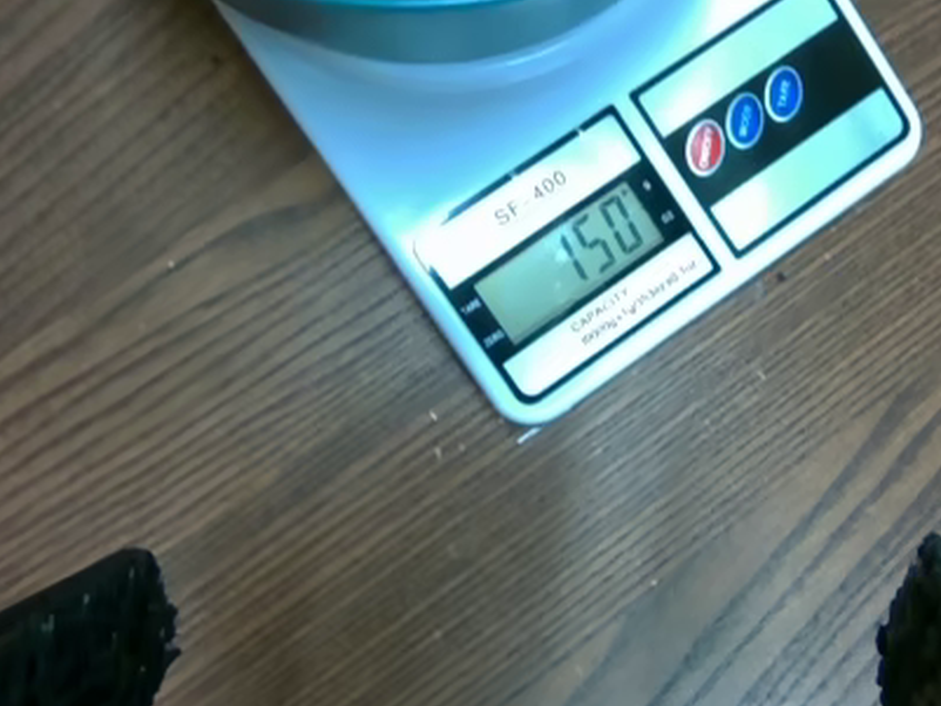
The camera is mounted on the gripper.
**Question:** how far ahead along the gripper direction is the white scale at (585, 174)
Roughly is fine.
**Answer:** roughly 0.14m

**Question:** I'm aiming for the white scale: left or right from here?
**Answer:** right

